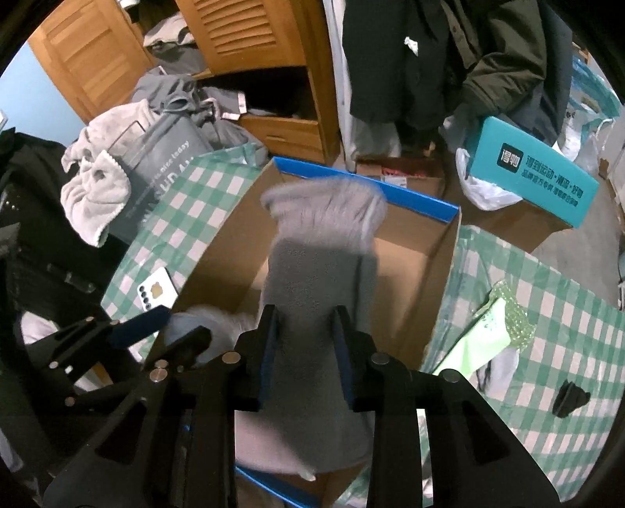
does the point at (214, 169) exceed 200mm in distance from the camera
Yep
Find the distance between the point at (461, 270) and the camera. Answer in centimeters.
It's 26.1cm away.
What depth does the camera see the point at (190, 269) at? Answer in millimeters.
About 382mm.
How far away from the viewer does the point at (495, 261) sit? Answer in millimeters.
Approximately 254mm.
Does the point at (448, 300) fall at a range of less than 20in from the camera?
Yep
